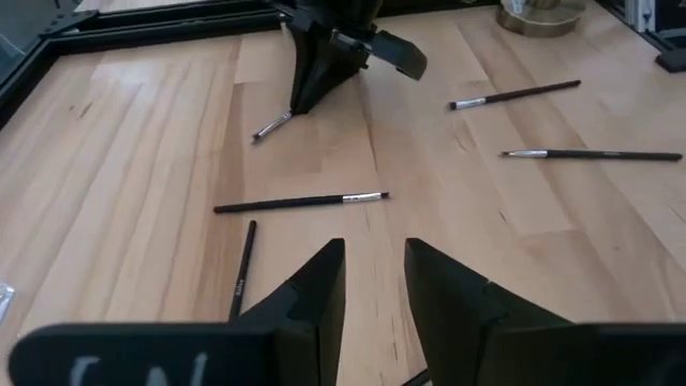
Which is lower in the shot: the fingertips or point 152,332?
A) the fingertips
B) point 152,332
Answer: B
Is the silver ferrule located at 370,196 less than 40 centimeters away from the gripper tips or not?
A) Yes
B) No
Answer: A
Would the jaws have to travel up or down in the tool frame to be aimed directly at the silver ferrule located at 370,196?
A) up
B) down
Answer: B
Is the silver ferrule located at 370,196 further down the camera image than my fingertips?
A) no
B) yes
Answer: A
